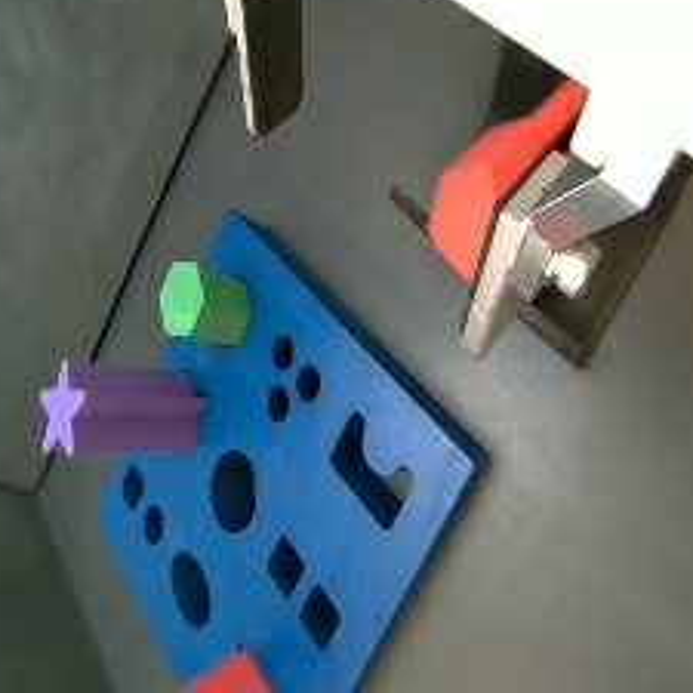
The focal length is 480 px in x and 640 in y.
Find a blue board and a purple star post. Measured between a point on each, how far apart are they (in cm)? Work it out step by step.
Blue board: at (318, 485), depth ~ 31.0 cm
Purple star post: at (90, 411), depth ~ 28.5 cm
Gap across the image ~ 14.1 cm
Depth gap = 31.0 - 28.5 = 2.5 cm
Total distance = sqrt(gap across the image**2 + depth gap**2) = sqrt(14.1**2 + 2.5**2) = 14.3 cm
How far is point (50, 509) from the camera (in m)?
0.52
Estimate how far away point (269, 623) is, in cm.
31.6
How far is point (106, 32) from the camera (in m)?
0.43
